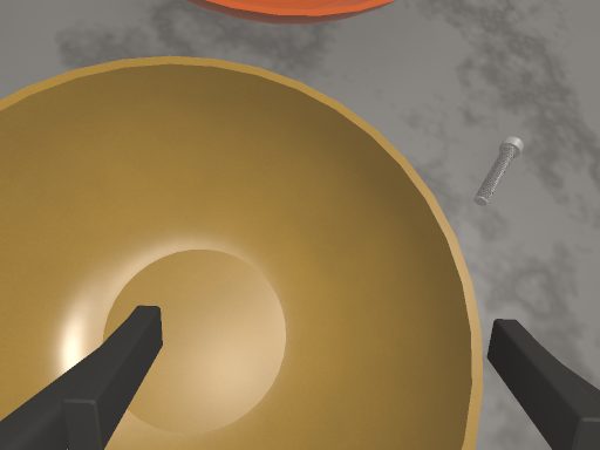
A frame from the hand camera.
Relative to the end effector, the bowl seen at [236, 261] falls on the left.
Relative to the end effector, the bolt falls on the right.
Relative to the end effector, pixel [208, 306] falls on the left.
